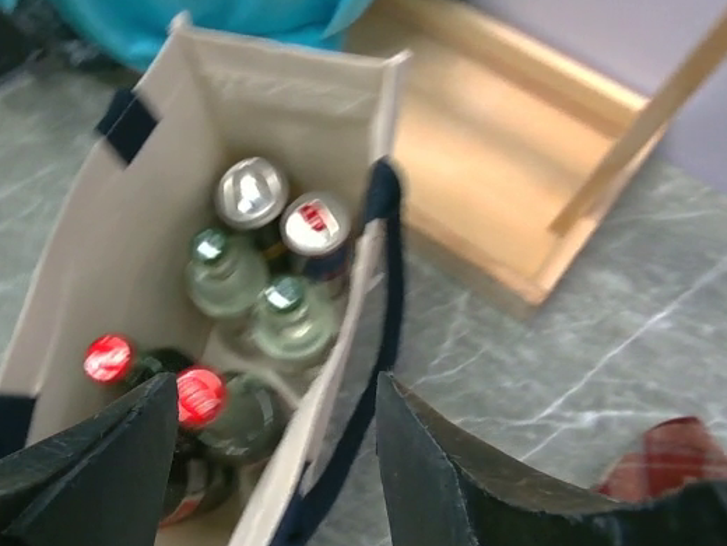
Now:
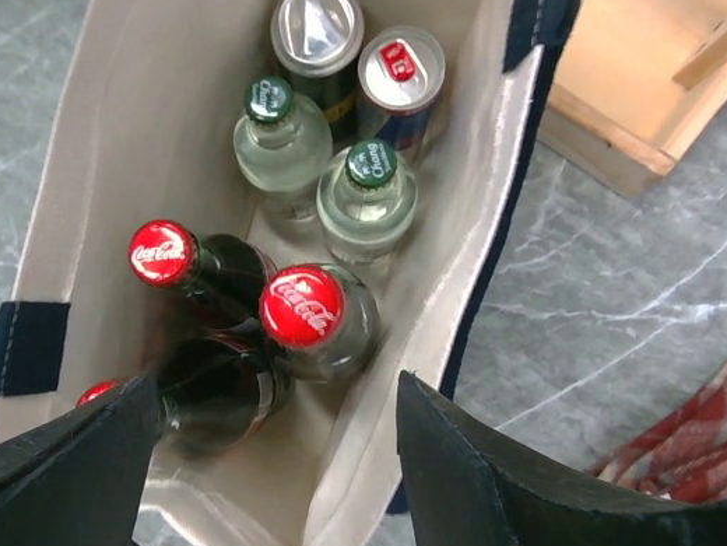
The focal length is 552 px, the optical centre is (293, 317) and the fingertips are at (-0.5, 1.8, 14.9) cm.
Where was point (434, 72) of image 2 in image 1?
[343, 224]
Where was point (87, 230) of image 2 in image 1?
[57, 340]
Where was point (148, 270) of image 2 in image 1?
[97, 372]
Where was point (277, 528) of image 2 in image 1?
out of view
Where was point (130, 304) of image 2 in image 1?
[89, 400]
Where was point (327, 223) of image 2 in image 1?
[261, 340]
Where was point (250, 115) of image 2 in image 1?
[196, 256]
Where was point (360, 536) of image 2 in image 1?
out of view
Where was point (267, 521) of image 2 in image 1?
out of view
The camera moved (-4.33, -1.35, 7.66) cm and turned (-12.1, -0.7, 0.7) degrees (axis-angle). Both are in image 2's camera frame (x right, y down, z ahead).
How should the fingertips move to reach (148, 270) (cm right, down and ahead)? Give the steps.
Match in image 1: (97, 372)
Lens distortion: small
Without the rotation = (97, 372) rotated by (12.1, 0.7, -0.7) degrees = (104, 257)
Shift in x = 104 - 148 = -44 px
Pixels from centre = 104 - 293 = -189 px
Depth = (focal length · move right - pixels from centre · move ahead) / shift = (552 · (-4.33) - (-189) · 7.66) / (-44) = (-2390.16 - (-1447.74)) / (-44) = -942.42 / (-44) = 21.4 cm
Right of the camera = (x - centre x) · depth / focal length = (148 - 293) · 21.4 / 552 = -5.6 cm
Down from the camera = (y - centre y) · depth / focal length = (270 - 317) · 21.4 / 552 = -1.8 cm
Offset = (right, down, depth) - fingertips = (-5.6, -1.8, 21.4) - (-0.5, 1.8, 14.9) = (-5.1, -3.6, 6.5) cm
Between the fingers? no
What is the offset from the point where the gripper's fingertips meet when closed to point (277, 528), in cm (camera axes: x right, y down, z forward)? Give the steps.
Match in image 1: out of view, so can't triangulate
Depth ≈ 24.8 cm
Right of the camera = (x - centre x) · depth / focal length = (277 - 293) · 24.8 / 552 = -0.7 cm
Down from the camera = (y - centre y) · depth / focal length = (528 - 317) · 24.8 / 552 = 9.5 cm
Offset = (right, down, depth) - fingertips = (-0.7, 9.5, 24.8) - (-0.5, 1.8, 14.9) = (-0.2, 7.7, 9.9) cm
Between the fingers? no
